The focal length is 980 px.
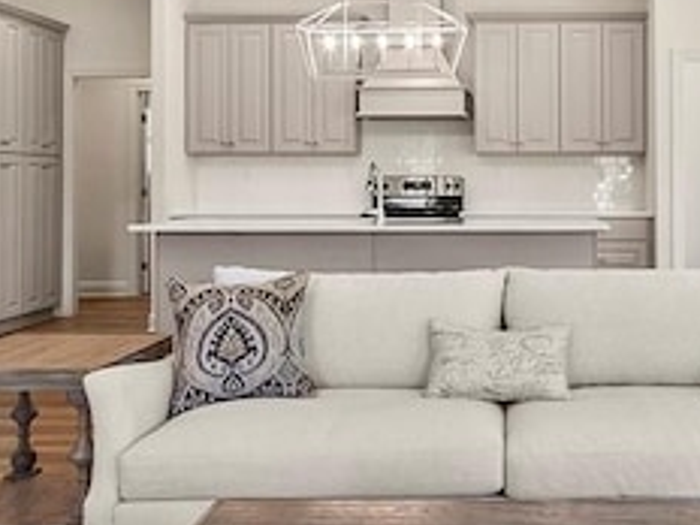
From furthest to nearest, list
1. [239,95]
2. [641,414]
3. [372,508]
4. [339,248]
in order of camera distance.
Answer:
[239,95] → [339,248] → [641,414] → [372,508]

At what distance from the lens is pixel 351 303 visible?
3.38 m

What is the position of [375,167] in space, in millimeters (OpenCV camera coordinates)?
(227, -765, 7820)

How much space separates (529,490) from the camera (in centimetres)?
266

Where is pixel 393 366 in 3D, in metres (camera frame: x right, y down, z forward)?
(0.16, 0.34, 3.30)

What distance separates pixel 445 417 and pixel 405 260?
9.64 ft

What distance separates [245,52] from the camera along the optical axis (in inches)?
301

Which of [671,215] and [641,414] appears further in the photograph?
[671,215]

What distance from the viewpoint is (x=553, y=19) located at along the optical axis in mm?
7100

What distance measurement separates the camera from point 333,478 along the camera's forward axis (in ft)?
9.02

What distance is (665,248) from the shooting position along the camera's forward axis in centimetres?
676

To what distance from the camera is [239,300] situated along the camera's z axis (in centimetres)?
319

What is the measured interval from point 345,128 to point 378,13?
0.95 m

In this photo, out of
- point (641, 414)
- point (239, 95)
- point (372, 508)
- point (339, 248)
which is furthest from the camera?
point (239, 95)

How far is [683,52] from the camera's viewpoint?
6.71 m

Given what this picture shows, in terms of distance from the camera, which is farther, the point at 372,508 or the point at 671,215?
the point at 671,215

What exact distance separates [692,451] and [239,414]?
1.29 m

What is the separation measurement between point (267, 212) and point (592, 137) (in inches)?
106

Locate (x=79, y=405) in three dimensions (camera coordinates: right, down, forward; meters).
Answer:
(-0.78, 0.41, 3.15)

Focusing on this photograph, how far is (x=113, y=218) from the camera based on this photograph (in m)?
10.7

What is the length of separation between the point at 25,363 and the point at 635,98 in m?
5.17

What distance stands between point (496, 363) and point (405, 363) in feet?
1.12
